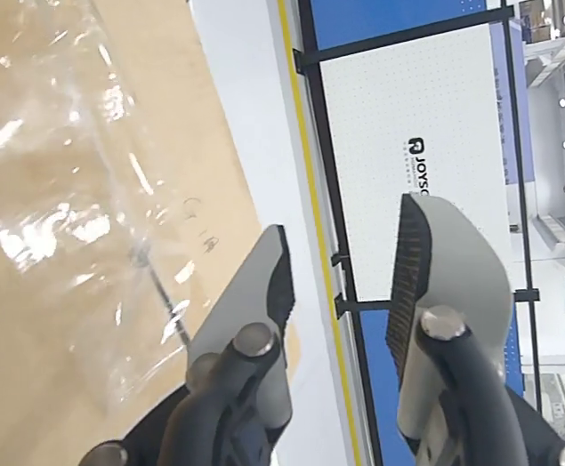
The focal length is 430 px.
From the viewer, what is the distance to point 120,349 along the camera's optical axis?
8.31 inches

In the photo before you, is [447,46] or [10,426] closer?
[10,426]

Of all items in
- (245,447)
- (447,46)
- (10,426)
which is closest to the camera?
(245,447)

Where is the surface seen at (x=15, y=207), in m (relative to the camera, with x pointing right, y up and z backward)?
(-0.096, 0.008, -0.175)

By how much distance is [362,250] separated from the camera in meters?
2.599

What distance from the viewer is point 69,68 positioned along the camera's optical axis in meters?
0.197

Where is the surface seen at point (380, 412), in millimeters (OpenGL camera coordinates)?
(605, -1175, -2752)

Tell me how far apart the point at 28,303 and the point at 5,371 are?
0.023m

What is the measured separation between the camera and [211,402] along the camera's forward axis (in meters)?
0.079

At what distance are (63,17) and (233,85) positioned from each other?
175.1cm

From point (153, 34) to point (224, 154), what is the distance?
84 mm

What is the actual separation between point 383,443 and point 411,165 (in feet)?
5.816

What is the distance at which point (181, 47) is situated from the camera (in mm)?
265

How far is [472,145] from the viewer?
2.181m

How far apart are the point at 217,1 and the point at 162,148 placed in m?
1.810

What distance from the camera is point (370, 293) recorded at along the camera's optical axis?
8.640 ft

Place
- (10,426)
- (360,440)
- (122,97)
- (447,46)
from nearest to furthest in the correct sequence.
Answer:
(10,426) < (122,97) < (447,46) < (360,440)

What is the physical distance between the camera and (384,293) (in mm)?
2592

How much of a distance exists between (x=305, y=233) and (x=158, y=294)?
7.106ft

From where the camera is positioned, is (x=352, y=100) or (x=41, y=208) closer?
(x=41, y=208)

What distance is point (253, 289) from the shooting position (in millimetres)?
108

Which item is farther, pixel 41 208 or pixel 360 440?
pixel 360 440

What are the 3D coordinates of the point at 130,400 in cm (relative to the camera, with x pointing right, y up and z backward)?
(-6.8, -7.7, -21.4)
